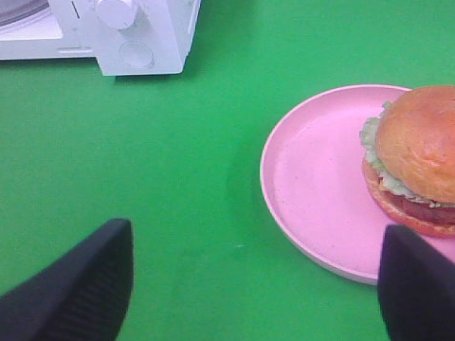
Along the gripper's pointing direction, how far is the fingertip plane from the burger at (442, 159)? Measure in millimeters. That'd be 202 mm.
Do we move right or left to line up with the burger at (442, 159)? The answer is right.
